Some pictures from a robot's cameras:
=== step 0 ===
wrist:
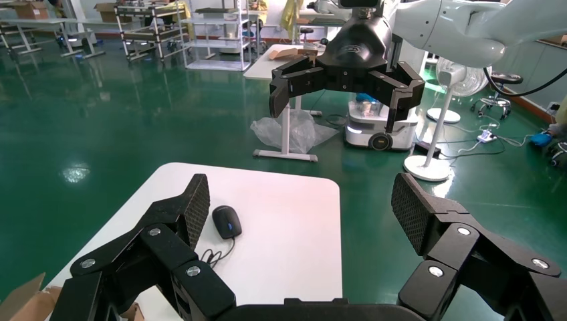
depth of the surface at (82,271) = 3.5in
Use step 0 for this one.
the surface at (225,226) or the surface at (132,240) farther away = the surface at (225,226)
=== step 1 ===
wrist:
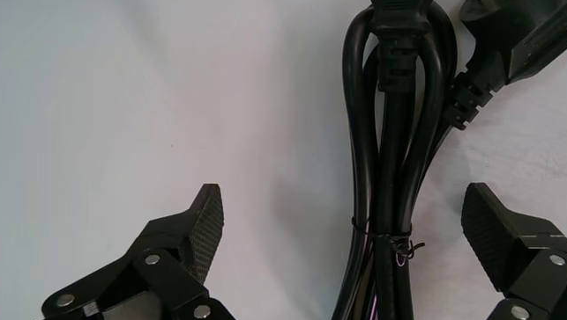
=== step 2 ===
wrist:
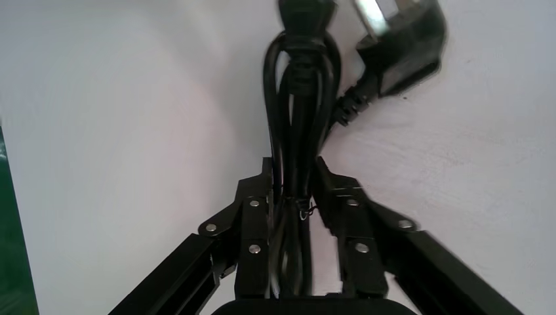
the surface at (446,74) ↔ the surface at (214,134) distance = 5.4in
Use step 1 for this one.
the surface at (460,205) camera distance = 6.0in
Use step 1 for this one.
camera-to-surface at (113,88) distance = 8.4in
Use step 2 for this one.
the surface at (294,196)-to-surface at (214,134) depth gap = 1.7in
